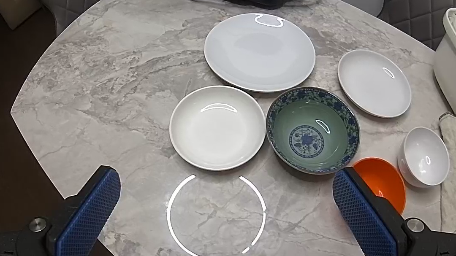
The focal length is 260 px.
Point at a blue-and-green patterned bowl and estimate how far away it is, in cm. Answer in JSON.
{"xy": [312, 135], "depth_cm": 41.2}
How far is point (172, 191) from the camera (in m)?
0.370
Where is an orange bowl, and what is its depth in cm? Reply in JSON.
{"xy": [386, 184], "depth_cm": 33.7}
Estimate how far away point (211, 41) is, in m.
0.540
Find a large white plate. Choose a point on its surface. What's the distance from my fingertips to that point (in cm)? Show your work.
Where the fingertips would meet: pixel (225, 164), depth ≈ 13.1 cm
Large white plate: pixel (259, 53), depth ≈ 52.1 cm
Ahead = object depth - fingertip depth = 52.1 - 13.1 = 39.0 cm
Right of the fingertips ≈ 6.9 cm
Down from the fingertips ≈ -12.1 cm
Distance = sqrt(ahead^2 + right^2 + down^2) = sqrt(39.0^2 + 6.9^2 + (-12.1)^2) = 41.4 cm
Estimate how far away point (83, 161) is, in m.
0.393
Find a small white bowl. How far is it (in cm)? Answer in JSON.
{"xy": [426, 156], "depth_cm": 37.0}
